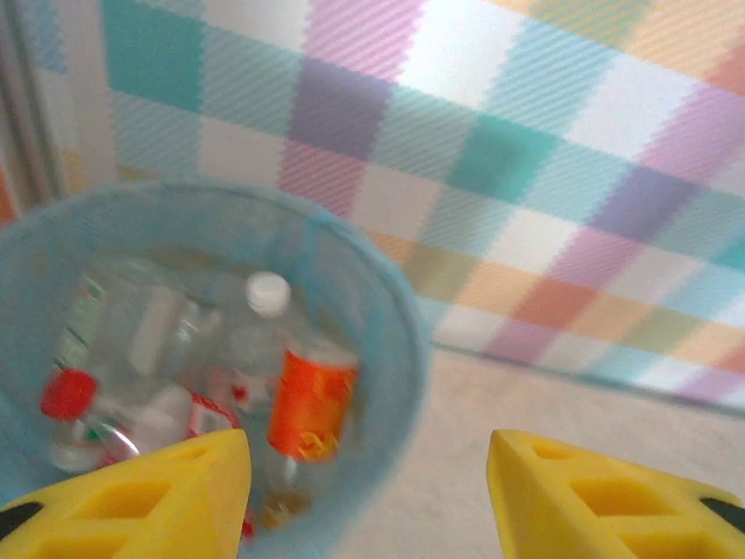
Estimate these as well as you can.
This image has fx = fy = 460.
<question>With y measured upward from the image's bottom edge, is the y of the white cap at x=268, y=290 less than the y of the red cap at x=68, y=395?
A. yes B. no</question>
<answer>B.</answer>
<question>If something struck the bin at x=205, y=224 on its left as seen in the photo, would the bin at x=205, y=224 move toward the edge or the middle of the frame?
A. the middle B. the edge</question>
<answer>A.</answer>
<question>Camera's view: is rightward or leftward the way to push the red cap at x=68, y=395 so it ends up touching the white cap at x=268, y=290?
A. rightward B. leftward</question>
<answer>A.</answer>
<question>Sorting by position in the frame with the lowest in the image listed first, which of the red cap at x=68, y=395 or the white cap at x=268, y=290 comes first?
A. the white cap B. the red cap</question>
<answer>B.</answer>
<question>If you extend the line from the red cap at x=68, y=395 through the white cap at x=268, y=290 beyond the white cap at x=268, y=290, does it keep heading right or left horizontally?
A. right B. left</question>
<answer>A.</answer>
